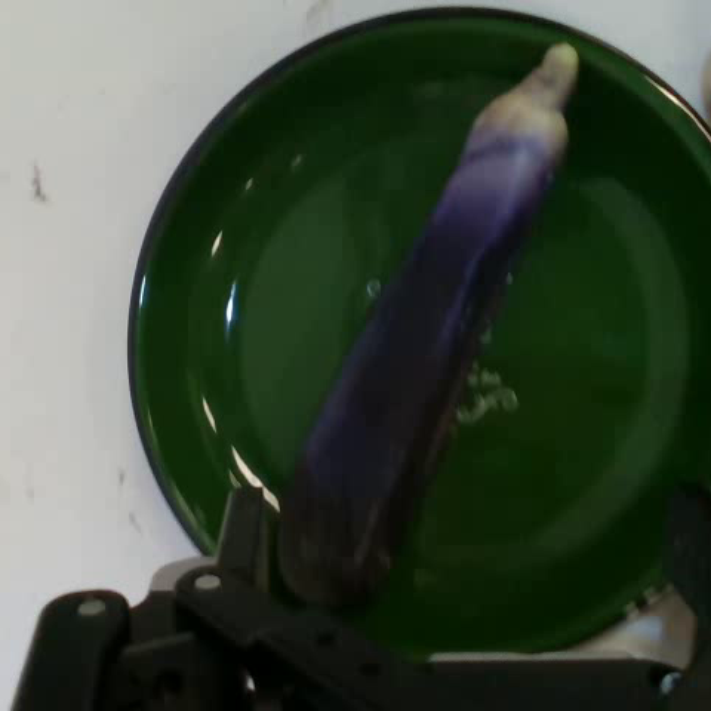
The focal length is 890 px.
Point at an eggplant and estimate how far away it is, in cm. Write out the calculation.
Position in the image: (359, 482)
Edge pixels: (308, 600), (537, 67)
Size in the image = sqrt((537 - 308)^2 + (600 - 67)^2) = 580 px
Actual size: about 19.6 cm
Depth = focal length * actual size / size in the image = 890 * 19.6 / 580 = 30.1 cm
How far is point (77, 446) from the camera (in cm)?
38.6
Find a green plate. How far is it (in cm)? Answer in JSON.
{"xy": [618, 388], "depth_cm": 31.0}
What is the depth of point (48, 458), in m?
0.39
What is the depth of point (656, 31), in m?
0.32
